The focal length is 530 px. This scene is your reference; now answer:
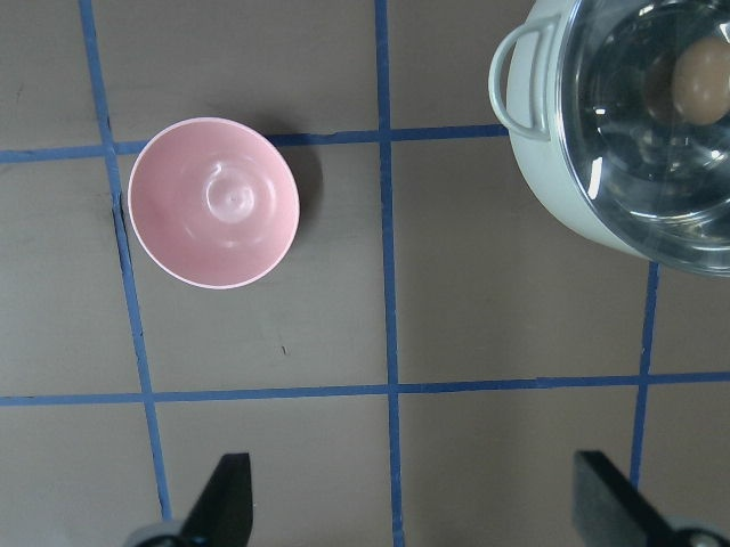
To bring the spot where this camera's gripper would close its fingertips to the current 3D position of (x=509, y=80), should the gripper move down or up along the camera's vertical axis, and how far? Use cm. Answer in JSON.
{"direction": "up", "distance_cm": 20.0}

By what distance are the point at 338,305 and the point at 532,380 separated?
7.82 inches

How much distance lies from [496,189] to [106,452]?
1.508ft

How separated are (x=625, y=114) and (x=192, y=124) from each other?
1.071 feet

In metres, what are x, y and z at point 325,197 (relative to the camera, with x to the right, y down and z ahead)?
(-0.039, -0.066, 0.464)

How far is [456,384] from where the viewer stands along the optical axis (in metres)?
0.51

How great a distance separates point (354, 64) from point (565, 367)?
33.5 centimetres

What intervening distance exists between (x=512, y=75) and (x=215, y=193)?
0.26 m

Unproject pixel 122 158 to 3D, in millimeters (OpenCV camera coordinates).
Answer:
(-215, -99, 459)

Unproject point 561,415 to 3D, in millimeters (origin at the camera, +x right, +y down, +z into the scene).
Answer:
(187, 139, 513)

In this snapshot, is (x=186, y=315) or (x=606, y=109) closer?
(x=606, y=109)

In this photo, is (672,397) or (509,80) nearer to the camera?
(509,80)

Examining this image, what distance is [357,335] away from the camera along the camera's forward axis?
495 mm

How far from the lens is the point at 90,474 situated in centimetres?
53.8

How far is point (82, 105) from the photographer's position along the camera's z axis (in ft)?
1.47

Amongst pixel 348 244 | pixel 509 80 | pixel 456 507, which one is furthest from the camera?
pixel 456 507

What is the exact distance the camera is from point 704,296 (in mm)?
482

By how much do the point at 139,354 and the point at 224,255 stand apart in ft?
0.47

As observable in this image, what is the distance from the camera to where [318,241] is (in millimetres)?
474

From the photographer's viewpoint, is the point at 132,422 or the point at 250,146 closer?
the point at 250,146

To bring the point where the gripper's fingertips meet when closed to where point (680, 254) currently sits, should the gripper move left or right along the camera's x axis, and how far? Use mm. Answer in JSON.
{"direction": "right", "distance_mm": 198}

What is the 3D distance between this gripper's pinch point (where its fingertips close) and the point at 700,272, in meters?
0.29

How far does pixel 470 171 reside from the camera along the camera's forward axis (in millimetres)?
456

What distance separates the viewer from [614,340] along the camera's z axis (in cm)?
49.3

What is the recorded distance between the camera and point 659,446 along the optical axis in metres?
0.52

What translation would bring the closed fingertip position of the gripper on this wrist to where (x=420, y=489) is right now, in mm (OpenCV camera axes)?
(39, 162, 375)

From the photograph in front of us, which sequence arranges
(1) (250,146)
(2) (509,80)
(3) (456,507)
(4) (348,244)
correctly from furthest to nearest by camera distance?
(3) (456,507) > (4) (348,244) > (1) (250,146) > (2) (509,80)
